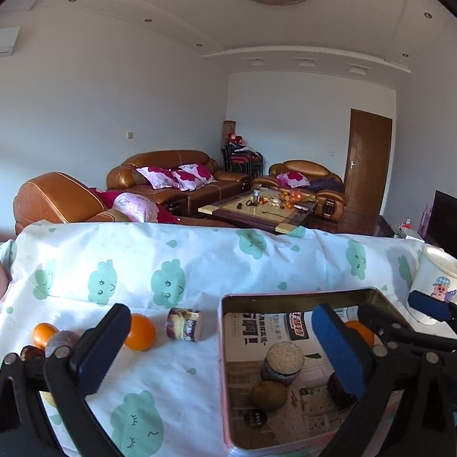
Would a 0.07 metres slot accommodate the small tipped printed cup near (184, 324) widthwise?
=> yep
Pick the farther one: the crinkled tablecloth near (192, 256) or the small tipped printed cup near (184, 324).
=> the crinkled tablecloth
